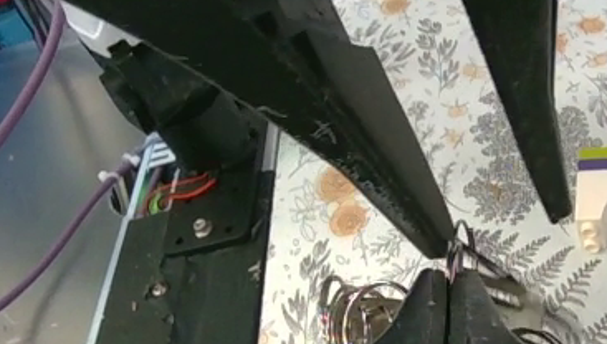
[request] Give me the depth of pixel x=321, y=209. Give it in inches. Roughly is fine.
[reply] That's 21 inches.
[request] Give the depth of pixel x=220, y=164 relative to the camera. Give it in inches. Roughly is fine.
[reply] 23 inches.
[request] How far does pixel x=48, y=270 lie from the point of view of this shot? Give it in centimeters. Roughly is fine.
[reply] Roughly 61 centimeters from the viewpoint.
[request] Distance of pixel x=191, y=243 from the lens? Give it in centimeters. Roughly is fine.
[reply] 56 centimeters.
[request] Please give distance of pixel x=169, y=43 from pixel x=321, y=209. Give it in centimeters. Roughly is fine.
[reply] About 41 centimeters.
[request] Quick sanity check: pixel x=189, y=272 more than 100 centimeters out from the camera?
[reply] no
